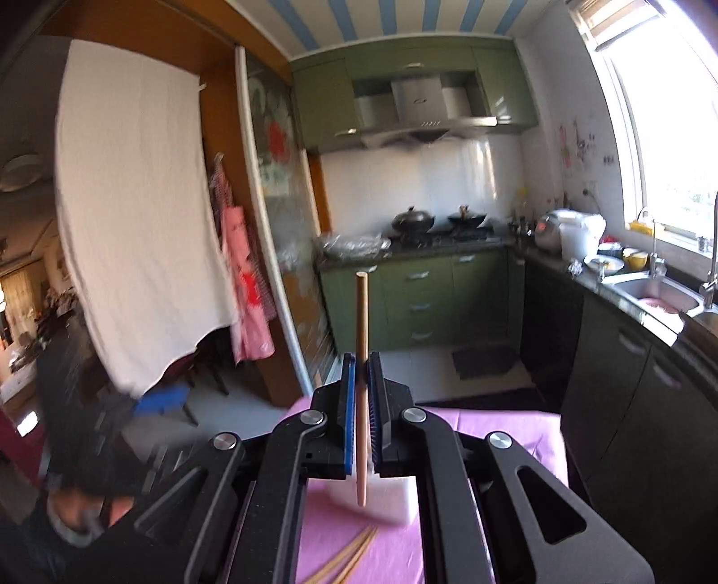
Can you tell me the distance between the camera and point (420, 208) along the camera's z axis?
6.959 feet

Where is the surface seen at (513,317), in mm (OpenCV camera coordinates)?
(1062, 146, 1667)

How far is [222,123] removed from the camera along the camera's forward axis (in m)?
1.106

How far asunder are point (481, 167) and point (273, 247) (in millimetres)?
1775

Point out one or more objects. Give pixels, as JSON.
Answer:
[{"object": "upright chopstick", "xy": [361, 382]}, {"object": "ceiling", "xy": [404, 17]}]

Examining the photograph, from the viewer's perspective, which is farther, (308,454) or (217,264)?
(217,264)

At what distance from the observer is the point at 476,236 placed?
1.827 m

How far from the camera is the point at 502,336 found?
1846mm

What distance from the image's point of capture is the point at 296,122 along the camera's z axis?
66.65 inches

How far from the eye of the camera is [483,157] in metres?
1.921

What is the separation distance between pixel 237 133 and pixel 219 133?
4.81 inches

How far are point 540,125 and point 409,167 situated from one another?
113.8 centimetres

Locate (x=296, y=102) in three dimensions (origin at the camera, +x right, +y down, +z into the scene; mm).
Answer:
(-440, -1419, 1628)

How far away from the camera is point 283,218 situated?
58.43 inches

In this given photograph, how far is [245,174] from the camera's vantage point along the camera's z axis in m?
1.184

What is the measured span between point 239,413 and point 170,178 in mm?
1520

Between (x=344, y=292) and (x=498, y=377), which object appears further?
(x=344, y=292)

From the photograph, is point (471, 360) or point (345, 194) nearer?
point (471, 360)
